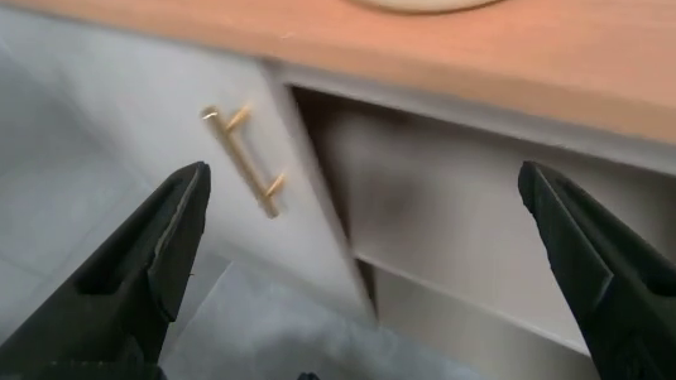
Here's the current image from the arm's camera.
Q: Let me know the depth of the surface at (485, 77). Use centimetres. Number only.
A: 18.6
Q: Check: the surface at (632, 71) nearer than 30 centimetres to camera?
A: Yes
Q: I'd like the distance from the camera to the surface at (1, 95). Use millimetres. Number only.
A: 534
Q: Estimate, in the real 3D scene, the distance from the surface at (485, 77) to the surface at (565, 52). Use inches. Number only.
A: 1.4
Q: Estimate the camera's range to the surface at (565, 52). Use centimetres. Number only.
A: 17.8
